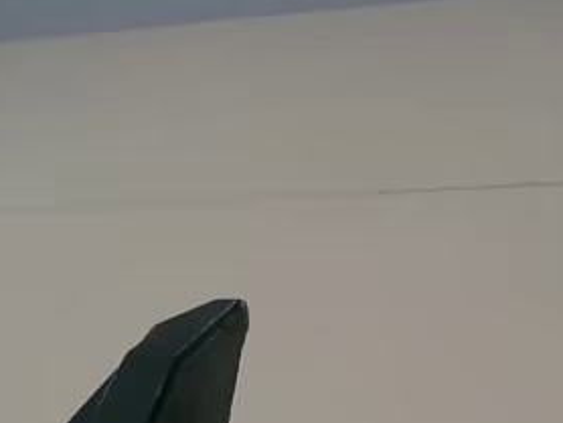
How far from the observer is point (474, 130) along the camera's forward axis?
48.5cm

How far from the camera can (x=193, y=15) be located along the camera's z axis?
3.658ft

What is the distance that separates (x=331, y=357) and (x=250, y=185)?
0.195 m

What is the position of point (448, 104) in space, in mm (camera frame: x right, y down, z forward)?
(116, -73, 544)

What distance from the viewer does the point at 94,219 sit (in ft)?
1.450

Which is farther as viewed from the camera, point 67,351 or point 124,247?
point 124,247

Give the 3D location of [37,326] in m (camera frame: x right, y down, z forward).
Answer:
(-0.098, 0.047, 0.331)

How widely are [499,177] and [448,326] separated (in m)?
0.155

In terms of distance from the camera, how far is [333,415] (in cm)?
24.3

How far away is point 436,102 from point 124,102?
0.916 ft

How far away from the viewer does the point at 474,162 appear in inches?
17.17

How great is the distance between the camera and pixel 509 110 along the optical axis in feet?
1.690

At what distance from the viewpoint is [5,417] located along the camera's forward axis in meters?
0.273

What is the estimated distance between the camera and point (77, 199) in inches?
18.73

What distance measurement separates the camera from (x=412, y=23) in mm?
845

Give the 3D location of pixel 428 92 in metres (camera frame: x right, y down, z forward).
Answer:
(0.110, -0.087, 0.586)

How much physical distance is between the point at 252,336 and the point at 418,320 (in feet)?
0.203

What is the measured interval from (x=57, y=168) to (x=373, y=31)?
40.6 centimetres

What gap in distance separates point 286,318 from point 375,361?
50 millimetres
